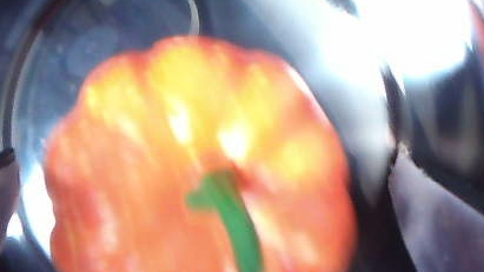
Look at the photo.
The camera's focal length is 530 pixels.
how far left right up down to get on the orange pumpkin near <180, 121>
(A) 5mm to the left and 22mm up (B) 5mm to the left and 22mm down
A
